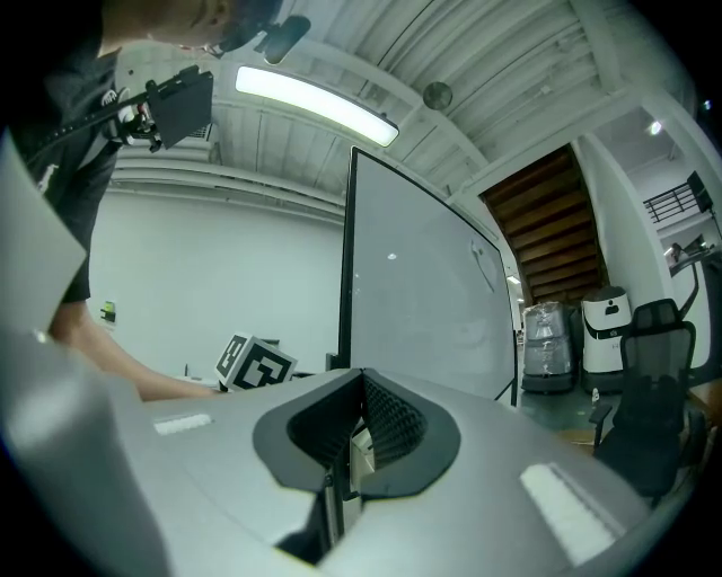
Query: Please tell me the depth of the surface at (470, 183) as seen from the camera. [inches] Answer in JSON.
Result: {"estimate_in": 58.0}
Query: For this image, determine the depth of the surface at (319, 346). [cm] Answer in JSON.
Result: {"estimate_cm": 172.8}
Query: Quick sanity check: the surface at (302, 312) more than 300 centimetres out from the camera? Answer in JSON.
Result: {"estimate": false}
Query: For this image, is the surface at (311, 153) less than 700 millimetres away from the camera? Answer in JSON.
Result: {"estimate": false}
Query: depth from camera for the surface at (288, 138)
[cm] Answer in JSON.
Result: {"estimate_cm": 127.0}
